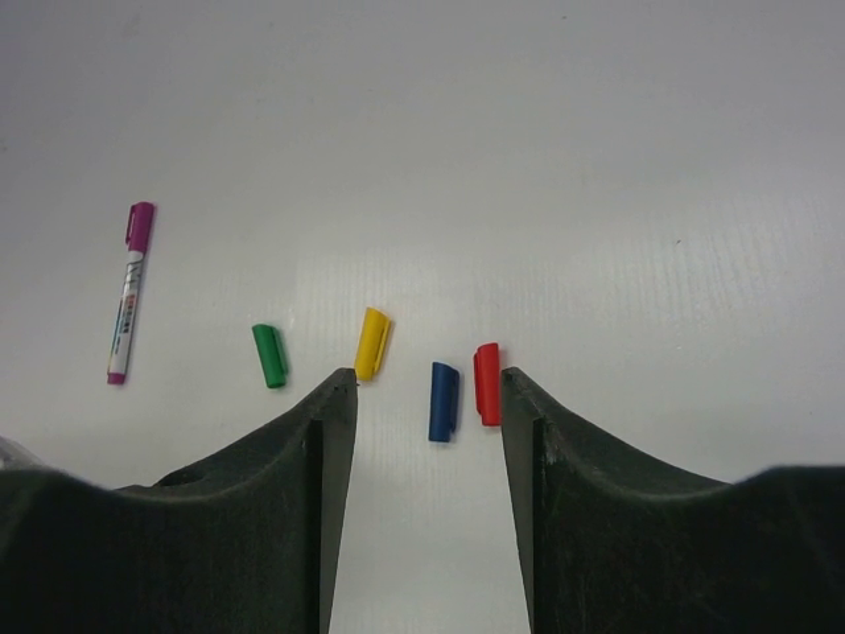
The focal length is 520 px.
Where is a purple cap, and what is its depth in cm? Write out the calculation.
Position in the image: (141, 211)
Edge pixels: (135, 250), (143, 202)
Span in pixels = sqrt((143 - 135)**2 + (250 - 202)**2) = 49 px
True span ~ 3.9 cm
Distance from the camera = focal length * true span / span in pixels = 520 * 3.9 / 49 = 41.4 cm
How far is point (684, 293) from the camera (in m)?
0.25
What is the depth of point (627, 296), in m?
0.26
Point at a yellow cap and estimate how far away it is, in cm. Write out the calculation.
Position in the image: (376, 322)
Edge pixels: (364, 379), (379, 312)
Span in pixels = sqrt((379 - 364)**2 + (379 - 312)**2) = 69 px
True span ~ 3.9 cm
Distance from the camera = focal length * true span / span in pixels = 520 * 3.9 / 69 = 29.4 cm
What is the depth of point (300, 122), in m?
0.37
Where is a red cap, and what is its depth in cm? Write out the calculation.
Position in the image: (485, 359)
Edge pixels: (487, 344), (487, 425)
Span in pixels = 425 - 344 = 81 px
True span ~ 4.2 cm
Distance from the camera = focal length * true span / span in pixels = 520 * 4.2 / 81 = 27.0 cm
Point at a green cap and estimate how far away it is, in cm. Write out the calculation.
Position in the image: (268, 340)
Edge pixels: (263, 324), (280, 386)
Span in pixels = sqrt((280 - 263)**2 + (386 - 324)**2) = 64 px
True span ~ 4.1 cm
Distance from the camera = focal length * true span / span in pixels = 520 * 4.1 / 64 = 33.3 cm
